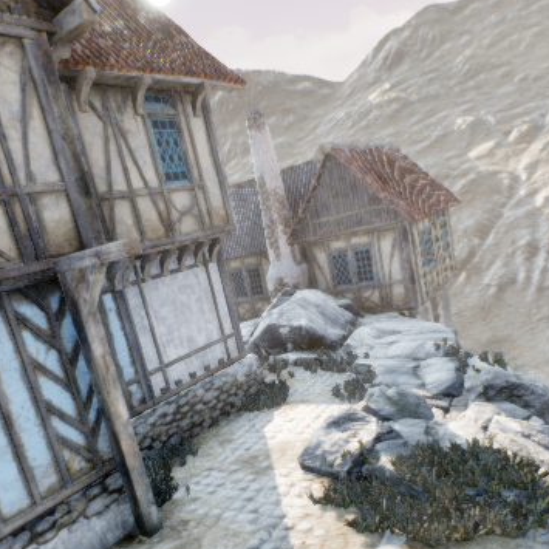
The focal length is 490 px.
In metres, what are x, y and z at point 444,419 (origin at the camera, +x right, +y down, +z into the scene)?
(2.82, 2.46, 8.19)

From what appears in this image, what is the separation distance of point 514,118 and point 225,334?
71180 mm

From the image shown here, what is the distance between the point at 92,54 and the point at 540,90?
83732 mm

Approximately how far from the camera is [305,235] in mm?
19000

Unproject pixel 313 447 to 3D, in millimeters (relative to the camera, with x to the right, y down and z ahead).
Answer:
(626, 2869, 7872)

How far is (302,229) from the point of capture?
62.4ft

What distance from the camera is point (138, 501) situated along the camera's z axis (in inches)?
257

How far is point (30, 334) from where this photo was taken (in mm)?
6222

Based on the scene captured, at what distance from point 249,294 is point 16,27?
1577 centimetres

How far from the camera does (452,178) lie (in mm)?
60103

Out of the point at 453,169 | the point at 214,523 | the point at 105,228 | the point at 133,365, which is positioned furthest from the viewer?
the point at 453,169

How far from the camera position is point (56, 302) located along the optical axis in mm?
6597

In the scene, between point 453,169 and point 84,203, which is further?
point 453,169

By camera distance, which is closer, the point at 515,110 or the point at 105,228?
the point at 105,228

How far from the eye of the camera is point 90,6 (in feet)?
22.5

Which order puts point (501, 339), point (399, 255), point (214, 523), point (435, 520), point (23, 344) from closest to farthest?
point (435, 520) < point (23, 344) < point (214, 523) < point (399, 255) < point (501, 339)

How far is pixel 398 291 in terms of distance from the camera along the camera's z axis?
17806 mm

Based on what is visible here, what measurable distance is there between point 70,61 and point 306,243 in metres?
12.2

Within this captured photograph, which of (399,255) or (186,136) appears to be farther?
(399,255)

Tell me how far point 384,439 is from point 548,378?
2809 centimetres

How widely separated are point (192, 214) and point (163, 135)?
1.58m

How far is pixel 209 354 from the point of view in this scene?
433 inches

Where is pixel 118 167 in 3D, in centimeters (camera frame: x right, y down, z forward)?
(-280, -184, 900)
